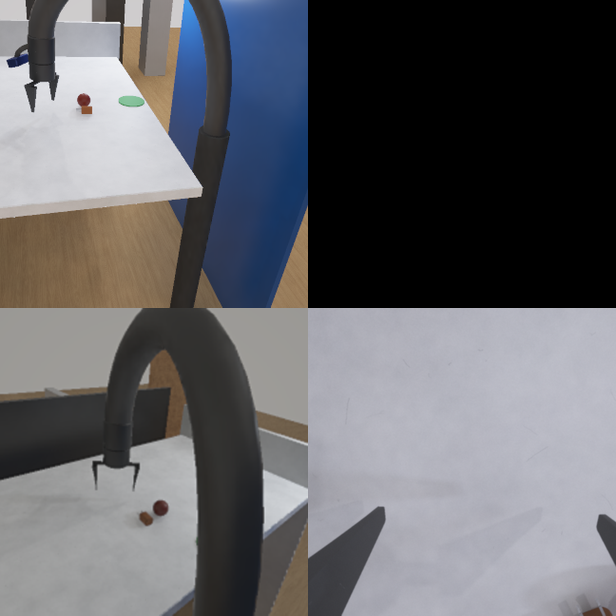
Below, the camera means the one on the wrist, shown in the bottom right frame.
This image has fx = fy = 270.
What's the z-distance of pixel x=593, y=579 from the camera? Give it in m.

Approx. 0.168 m

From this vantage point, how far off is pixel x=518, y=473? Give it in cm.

Approx. 14.9 cm

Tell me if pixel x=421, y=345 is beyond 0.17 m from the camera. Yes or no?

No

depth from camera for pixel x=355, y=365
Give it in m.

Approx. 0.138 m

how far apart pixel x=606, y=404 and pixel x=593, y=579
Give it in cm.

Approx. 11.2 cm

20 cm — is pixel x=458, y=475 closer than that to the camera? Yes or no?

Yes

